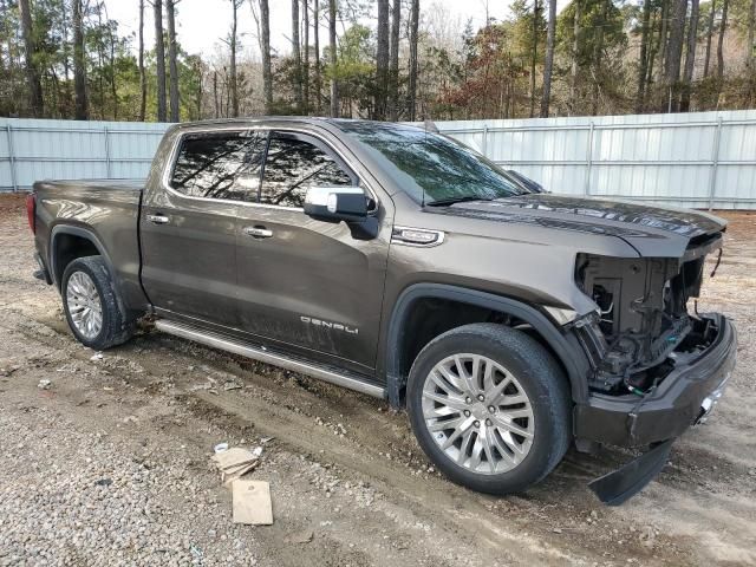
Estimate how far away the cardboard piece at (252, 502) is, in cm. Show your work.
Opposite edges: (252, 479), (252, 525)
True size ≈ 22.8 cm
Apparent size = 525 − 479 = 46 px
Focal length ≈ 620 px
Distance from the camera = focal length × true size ÷ apparent size = 620 × 22.8 ÷ 46 = 307.3 cm
